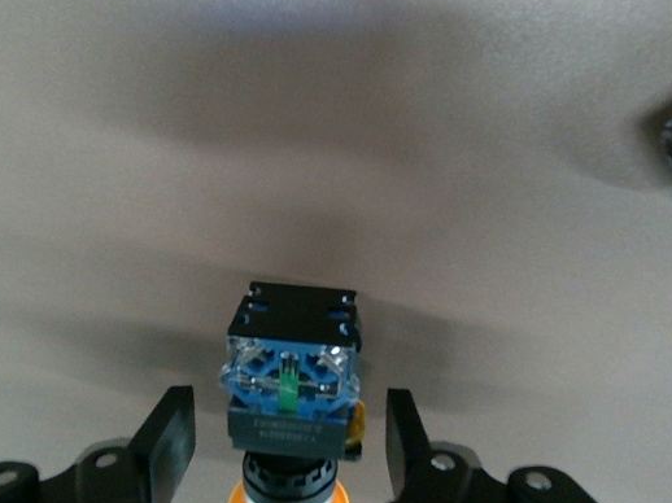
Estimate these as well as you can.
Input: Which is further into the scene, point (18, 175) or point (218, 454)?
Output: Point (218, 454).
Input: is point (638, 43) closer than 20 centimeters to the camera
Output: Yep.
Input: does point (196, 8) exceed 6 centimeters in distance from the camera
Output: Yep.
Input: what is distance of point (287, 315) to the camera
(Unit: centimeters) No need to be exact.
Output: 14 centimeters.
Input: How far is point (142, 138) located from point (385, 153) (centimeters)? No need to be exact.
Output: 7 centimeters.
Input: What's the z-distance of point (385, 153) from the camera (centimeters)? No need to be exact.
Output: 13 centimeters.
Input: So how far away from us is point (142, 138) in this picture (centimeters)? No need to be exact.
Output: 13 centimeters.
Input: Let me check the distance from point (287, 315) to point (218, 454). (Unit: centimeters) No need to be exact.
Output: 8 centimeters.
